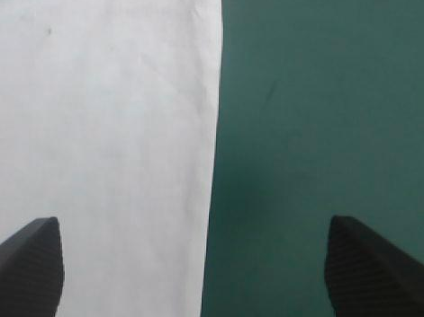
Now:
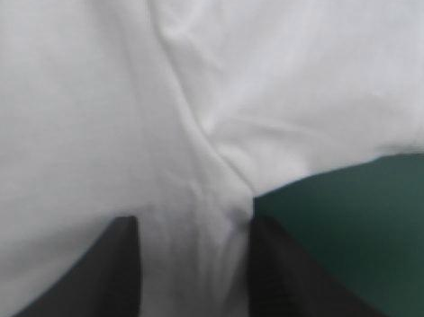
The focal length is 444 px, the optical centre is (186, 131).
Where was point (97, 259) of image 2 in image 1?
on the gripper
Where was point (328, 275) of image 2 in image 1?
on the gripper
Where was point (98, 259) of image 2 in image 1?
on the gripper
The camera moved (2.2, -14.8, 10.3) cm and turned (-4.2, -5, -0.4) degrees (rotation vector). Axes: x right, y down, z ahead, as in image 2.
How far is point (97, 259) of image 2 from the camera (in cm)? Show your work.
Same point in image 1: it moves with the camera, so can't triangulate
Estimated depth ≈ 9.4 cm
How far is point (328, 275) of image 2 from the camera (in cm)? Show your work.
Same point in image 1: it moves with the camera, so can't triangulate
Estimated depth ≈ 8.8 cm
